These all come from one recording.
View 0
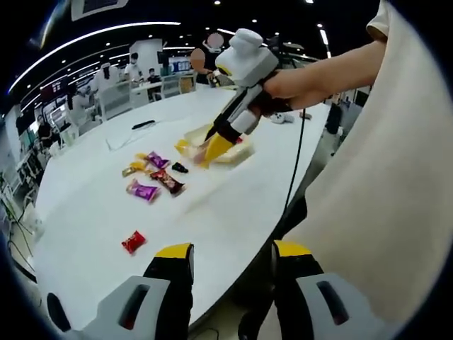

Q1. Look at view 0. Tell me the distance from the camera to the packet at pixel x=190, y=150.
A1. 23.4 cm.

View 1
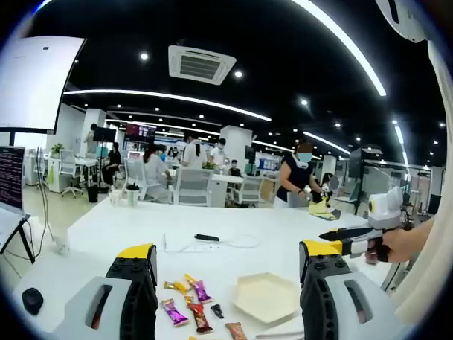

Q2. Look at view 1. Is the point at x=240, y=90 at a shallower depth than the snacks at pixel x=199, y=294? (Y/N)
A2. N.

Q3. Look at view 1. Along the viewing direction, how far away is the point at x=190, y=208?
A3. 112.2 cm.

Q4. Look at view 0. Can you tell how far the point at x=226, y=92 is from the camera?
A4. 121.2 cm.

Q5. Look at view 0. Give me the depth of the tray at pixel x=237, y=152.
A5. 39.3 cm.

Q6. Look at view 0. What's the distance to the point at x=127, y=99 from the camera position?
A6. 141.6 cm.

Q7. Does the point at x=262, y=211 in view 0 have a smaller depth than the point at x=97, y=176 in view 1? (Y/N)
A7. Y.

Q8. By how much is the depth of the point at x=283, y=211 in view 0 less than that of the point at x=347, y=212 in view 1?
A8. 118.8 cm.

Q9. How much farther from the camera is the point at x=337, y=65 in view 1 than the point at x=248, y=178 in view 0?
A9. 125.3 cm.

